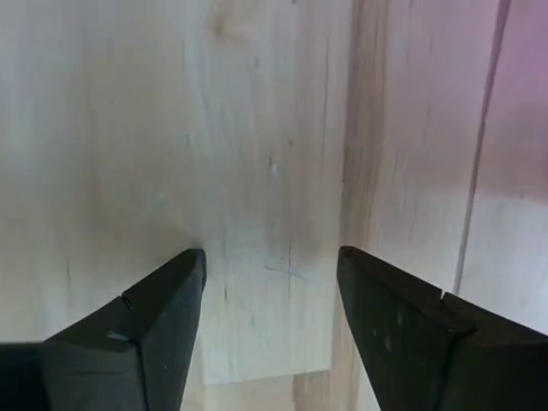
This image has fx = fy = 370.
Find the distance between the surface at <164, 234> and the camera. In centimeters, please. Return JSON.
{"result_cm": 10.2}

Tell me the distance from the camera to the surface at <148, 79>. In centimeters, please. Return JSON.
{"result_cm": 9.0}

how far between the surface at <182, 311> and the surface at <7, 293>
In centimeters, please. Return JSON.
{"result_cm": 5.6}

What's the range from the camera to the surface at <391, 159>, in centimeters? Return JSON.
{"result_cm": 11.3}

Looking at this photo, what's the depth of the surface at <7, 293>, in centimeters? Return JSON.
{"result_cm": 9.5}

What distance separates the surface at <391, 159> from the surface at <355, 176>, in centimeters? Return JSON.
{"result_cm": 1.2}

